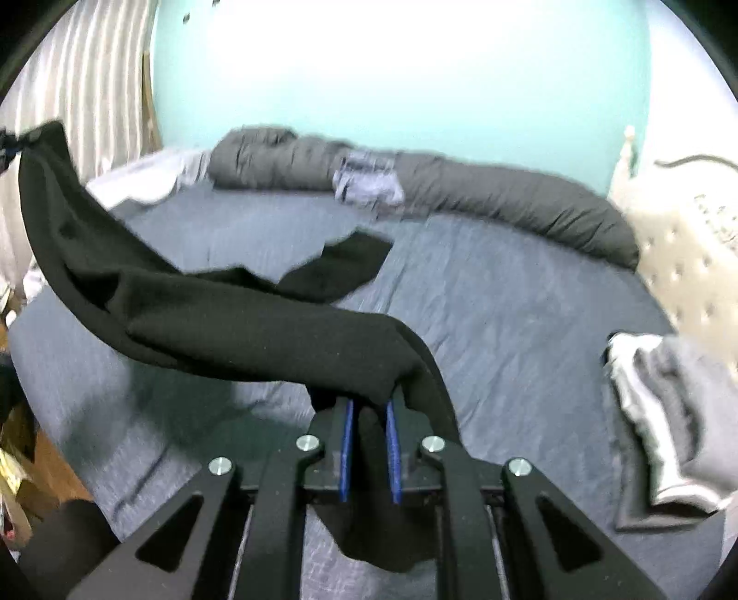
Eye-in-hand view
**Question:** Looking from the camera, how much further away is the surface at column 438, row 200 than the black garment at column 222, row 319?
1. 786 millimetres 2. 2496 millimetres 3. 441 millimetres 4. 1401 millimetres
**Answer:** 1. 786 millimetres

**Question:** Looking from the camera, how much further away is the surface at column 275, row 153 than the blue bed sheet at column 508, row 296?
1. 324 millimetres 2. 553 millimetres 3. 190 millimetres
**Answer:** 1. 324 millimetres

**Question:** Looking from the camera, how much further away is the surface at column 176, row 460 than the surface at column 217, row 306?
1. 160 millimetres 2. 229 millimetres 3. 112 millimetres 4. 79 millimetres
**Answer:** 1. 160 millimetres

